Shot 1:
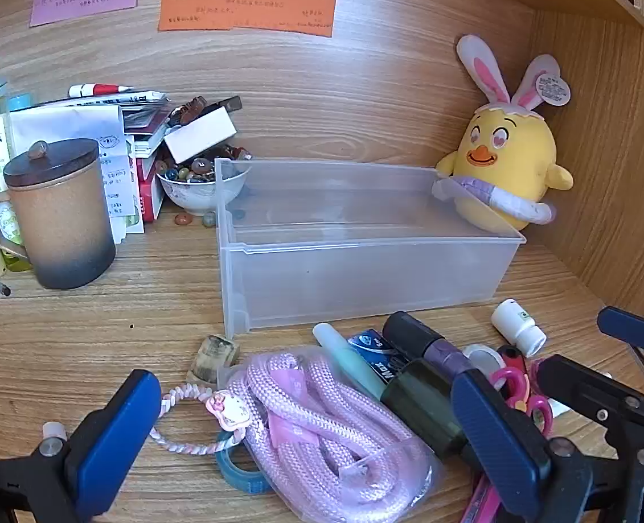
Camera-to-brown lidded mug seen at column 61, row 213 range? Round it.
21cm.
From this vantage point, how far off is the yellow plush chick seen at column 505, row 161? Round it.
37cm.
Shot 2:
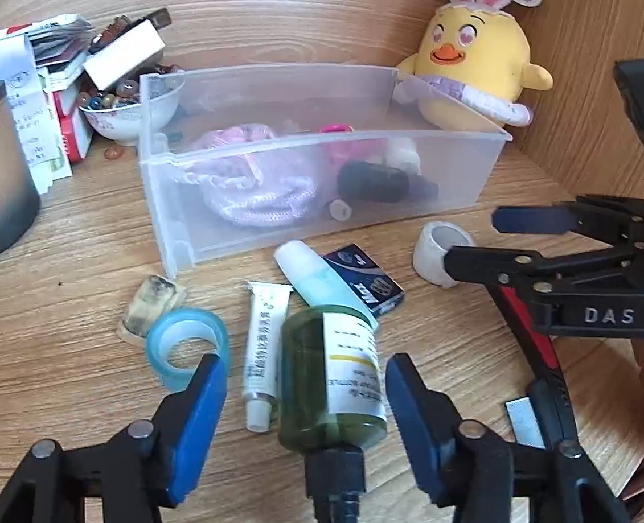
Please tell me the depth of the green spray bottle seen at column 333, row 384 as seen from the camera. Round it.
11cm.
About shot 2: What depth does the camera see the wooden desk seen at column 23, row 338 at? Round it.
14cm.
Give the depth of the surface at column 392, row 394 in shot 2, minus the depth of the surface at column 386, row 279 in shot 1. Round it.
-15cm.
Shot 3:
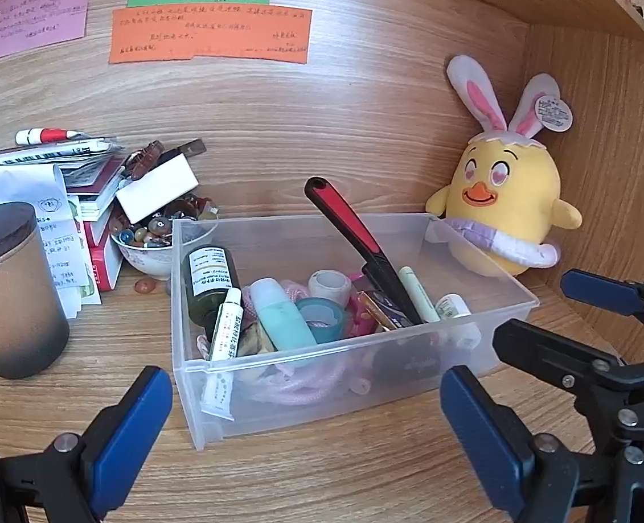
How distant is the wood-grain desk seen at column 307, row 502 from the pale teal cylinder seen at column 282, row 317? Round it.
11cm.
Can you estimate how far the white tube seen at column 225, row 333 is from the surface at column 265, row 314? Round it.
3cm.
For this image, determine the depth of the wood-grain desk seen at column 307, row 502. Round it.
16cm.
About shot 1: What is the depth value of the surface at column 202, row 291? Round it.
28cm.
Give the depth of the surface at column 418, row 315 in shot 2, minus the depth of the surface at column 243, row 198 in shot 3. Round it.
-19cm.
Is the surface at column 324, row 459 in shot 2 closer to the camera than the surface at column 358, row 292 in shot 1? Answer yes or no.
Yes.
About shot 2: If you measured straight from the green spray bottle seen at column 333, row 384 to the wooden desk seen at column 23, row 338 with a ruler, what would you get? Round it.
18cm.
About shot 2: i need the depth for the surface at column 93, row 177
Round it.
25cm.
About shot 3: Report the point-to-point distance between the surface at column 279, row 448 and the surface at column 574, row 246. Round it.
41cm.
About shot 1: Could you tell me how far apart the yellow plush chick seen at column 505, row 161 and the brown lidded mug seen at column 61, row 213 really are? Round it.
46cm.
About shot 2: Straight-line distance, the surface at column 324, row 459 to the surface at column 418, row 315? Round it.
11cm.
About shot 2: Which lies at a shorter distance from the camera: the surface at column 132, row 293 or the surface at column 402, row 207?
The surface at column 132, row 293.
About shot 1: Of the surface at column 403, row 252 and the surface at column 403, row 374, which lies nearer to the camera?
The surface at column 403, row 374.
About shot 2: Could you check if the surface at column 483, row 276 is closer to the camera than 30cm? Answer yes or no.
Yes.
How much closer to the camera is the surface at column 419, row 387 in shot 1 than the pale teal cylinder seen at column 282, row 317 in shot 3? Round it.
3cm.
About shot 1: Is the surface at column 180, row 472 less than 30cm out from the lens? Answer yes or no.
Yes.
